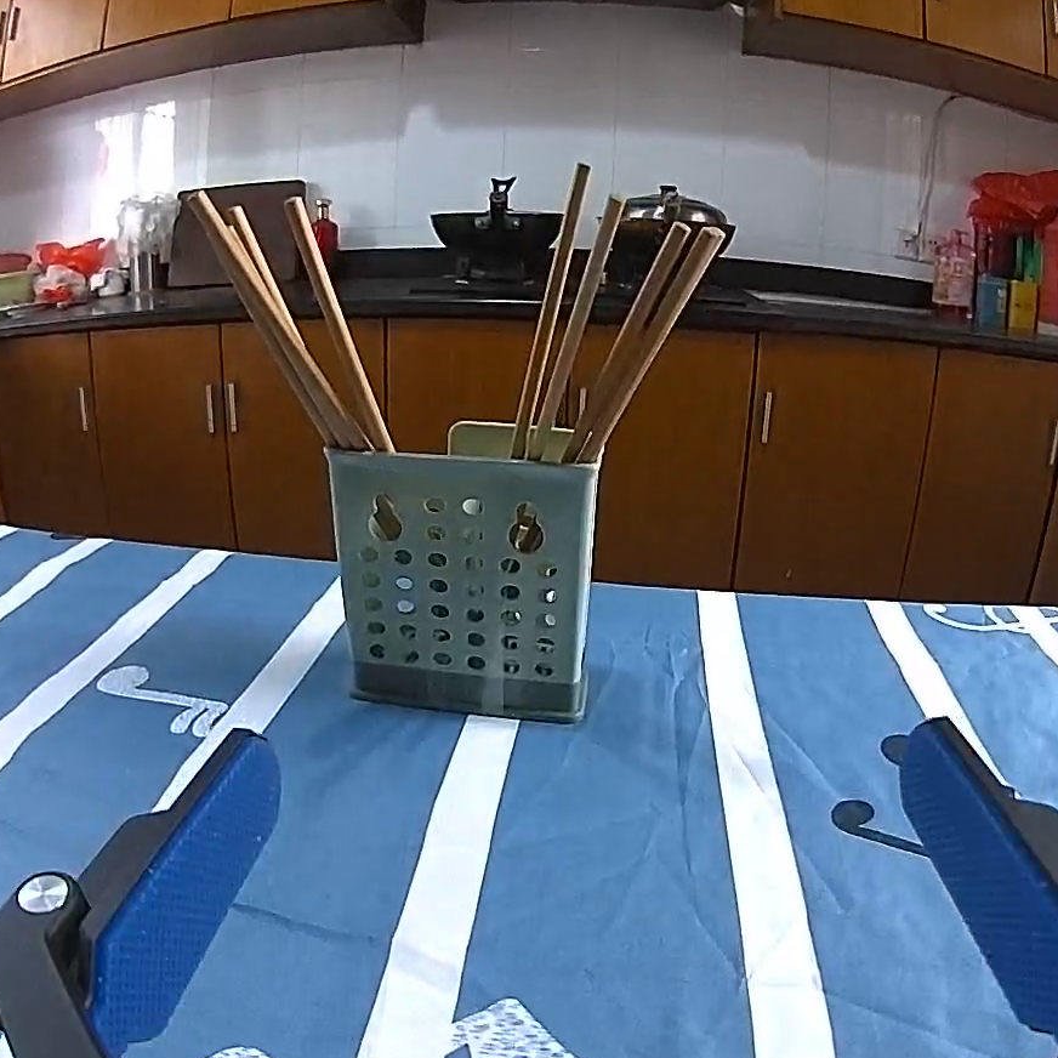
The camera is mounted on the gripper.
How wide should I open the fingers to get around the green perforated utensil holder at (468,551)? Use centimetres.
~13 centimetres.

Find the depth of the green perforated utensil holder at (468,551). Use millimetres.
~359 millimetres.

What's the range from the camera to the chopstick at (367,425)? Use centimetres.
~34 centimetres.

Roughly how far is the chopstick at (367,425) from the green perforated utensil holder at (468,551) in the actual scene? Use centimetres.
~8 centimetres.

